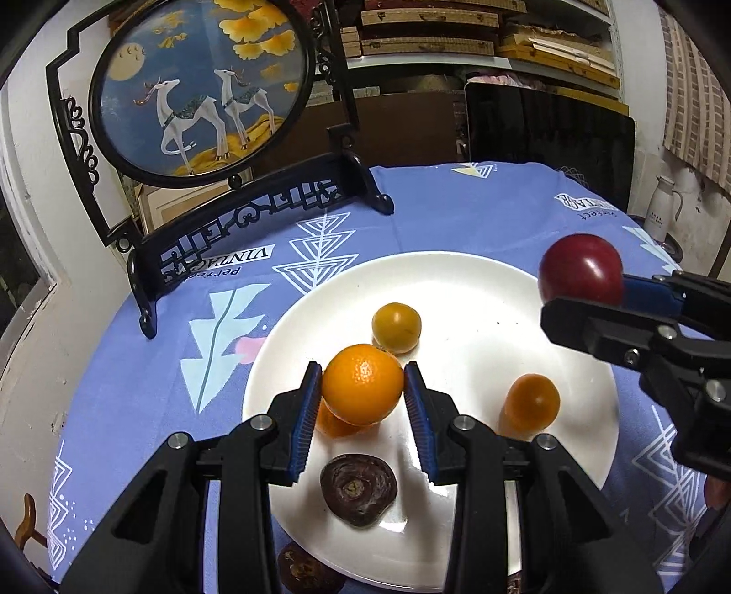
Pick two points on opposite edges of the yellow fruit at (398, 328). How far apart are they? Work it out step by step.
Real size ≈ 3.7 cm
Opposite edges: (373, 316), (419, 339)
Size in the image = √((419 - 373)² + (339 - 316)²) = 51 px
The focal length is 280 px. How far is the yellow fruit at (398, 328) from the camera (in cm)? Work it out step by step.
Distance = focal length × real size / size in the image = 280 × 3.7 / 51 = 20.3 cm
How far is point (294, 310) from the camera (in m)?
0.220
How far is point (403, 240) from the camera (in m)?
0.340
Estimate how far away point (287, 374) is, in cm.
19.7
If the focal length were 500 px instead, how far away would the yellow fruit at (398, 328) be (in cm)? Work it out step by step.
Distance = focal length × real size / size in the image = 500 × 3.7 / 51 = 36.3 cm
